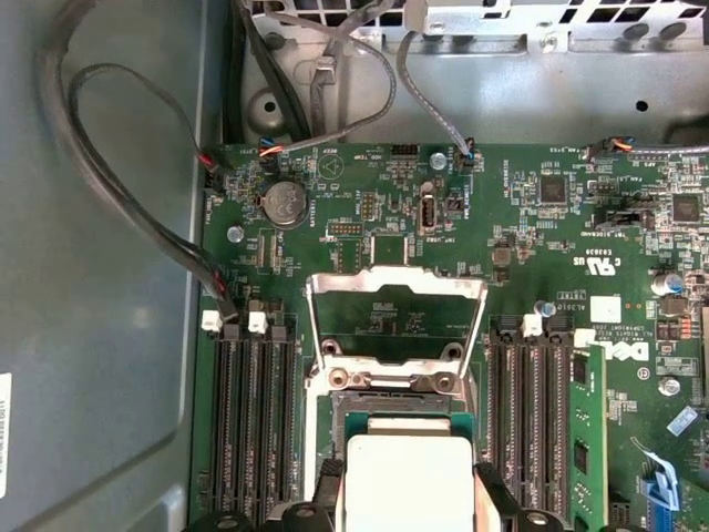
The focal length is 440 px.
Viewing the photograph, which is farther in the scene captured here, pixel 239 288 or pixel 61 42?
pixel 239 288

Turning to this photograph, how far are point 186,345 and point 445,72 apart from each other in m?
0.180

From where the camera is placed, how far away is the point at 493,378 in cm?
18.9

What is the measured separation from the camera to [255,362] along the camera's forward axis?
19.5 cm

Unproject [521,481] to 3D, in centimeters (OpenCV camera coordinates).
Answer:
(7.1, 8.9, 18.4)

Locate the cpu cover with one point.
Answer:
(397, 278)

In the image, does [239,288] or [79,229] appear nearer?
[79,229]

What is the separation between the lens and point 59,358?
0.123 metres

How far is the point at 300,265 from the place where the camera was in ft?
0.654

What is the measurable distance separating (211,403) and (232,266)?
0.207 feet

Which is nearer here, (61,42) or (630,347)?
(61,42)

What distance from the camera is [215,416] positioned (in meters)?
0.195

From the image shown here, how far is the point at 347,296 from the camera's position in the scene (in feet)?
0.639

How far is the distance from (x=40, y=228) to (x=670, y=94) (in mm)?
267

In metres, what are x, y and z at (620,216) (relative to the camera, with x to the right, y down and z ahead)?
(0.114, -0.024, 0.187)

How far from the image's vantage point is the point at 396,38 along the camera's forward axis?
216mm

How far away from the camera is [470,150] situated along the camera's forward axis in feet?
0.604

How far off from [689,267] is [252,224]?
19.6 centimetres
